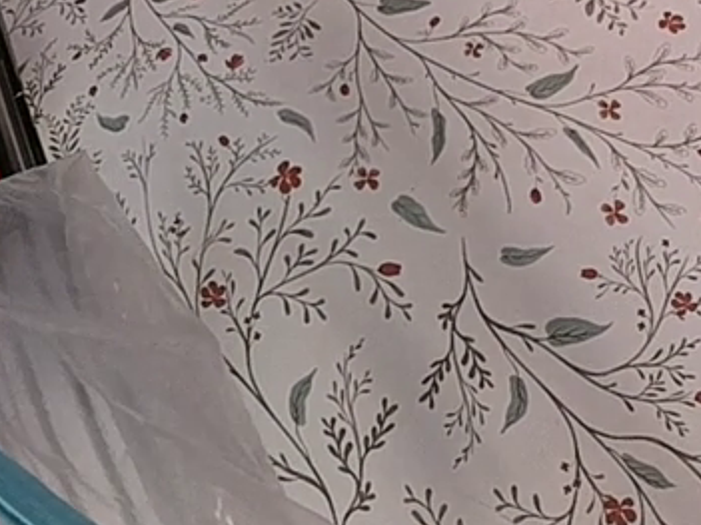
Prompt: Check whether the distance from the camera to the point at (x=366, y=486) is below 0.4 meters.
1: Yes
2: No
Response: 1

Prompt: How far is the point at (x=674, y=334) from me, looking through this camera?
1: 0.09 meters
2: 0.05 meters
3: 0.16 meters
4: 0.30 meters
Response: 4

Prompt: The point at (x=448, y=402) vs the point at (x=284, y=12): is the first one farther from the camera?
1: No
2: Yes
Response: 1

